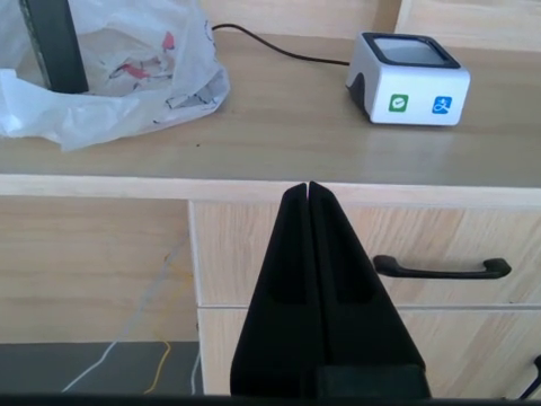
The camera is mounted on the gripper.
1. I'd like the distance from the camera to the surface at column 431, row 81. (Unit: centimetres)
35.8 cm or so.
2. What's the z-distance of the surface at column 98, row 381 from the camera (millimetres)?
The depth is 977 mm.
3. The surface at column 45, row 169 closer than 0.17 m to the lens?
No
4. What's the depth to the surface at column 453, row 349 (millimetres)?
426 mm.
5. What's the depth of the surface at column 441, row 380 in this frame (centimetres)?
That's 46.6 cm.
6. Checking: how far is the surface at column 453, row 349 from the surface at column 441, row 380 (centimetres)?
roughly 7.0 cm
